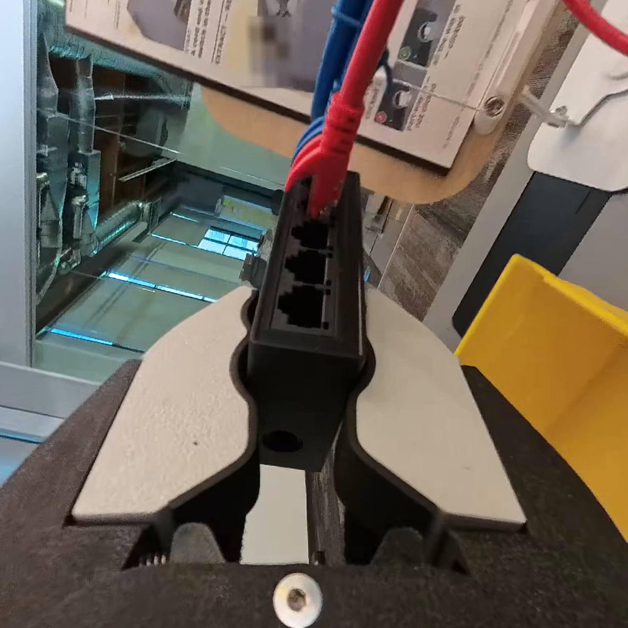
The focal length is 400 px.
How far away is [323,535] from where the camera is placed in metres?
2.802

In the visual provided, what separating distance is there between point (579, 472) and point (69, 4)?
62.1 cm

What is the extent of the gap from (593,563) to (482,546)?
0.59 inches

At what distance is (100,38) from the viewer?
14.80 inches

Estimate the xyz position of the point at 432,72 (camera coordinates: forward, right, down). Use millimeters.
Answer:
(278, 80, -164)

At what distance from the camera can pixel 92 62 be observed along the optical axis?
12.317 ft

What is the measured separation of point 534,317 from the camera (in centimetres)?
27.8

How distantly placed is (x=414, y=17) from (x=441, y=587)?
1.061ft

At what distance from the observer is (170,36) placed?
0.327 m

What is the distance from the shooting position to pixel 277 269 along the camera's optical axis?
9.9 centimetres

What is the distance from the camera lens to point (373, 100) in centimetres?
29.6

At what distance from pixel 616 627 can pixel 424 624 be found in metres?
0.026

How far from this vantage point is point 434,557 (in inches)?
2.57

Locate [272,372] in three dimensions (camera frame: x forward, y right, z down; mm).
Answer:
(88, -9, 13)

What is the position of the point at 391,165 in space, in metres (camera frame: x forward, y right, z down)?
(0.308, 0.058, -0.112)

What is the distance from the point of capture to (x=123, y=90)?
15.415ft
